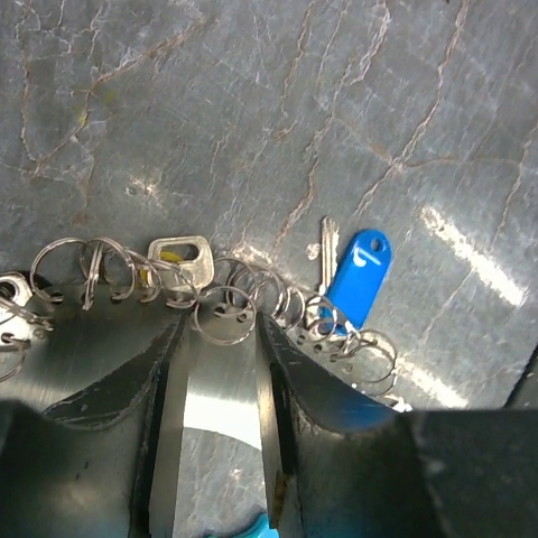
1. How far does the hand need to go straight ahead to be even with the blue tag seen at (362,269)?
4.0 centimeters in the pointing direction.
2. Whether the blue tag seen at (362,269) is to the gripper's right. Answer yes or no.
Yes
